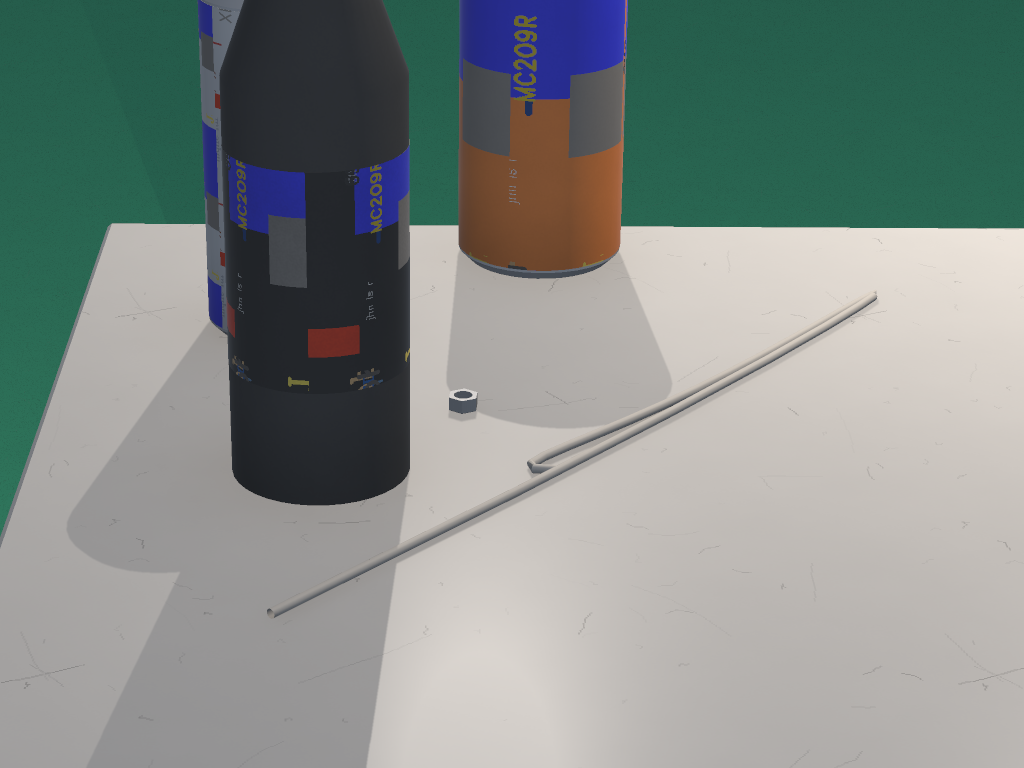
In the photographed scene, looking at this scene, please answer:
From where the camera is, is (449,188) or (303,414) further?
(449,188)

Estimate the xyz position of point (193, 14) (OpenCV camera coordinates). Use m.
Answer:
(-0.518, -0.601, 4.270)

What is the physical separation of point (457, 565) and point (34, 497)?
0.481 feet

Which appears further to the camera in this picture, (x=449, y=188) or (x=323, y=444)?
(x=449, y=188)

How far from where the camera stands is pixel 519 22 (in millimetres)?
1002

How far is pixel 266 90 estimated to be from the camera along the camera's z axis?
806 mm

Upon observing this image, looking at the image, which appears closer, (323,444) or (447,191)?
(323,444)

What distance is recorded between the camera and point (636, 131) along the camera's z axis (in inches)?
147.52

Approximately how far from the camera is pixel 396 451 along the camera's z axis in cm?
86.8

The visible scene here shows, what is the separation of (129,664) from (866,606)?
0.22 meters

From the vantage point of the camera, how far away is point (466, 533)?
0.84m

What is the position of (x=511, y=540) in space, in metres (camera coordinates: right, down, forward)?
(0.000, 0.050, 0.838)

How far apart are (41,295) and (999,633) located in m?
2.47

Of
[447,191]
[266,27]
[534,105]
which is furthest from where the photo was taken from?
[447,191]

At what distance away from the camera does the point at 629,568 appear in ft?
2.70

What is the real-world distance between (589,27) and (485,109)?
5.3cm

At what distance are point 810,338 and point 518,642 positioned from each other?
25.7 centimetres

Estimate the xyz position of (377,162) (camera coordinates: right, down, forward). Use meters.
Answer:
(-0.042, -0.069, 0.820)

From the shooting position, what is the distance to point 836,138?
3730 millimetres

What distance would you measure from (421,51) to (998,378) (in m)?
3.19

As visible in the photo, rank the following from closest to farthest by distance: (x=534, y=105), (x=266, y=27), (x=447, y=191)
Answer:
(x=266, y=27) → (x=534, y=105) → (x=447, y=191)

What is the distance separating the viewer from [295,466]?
85.4cm

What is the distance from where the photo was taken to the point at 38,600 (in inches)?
31.40
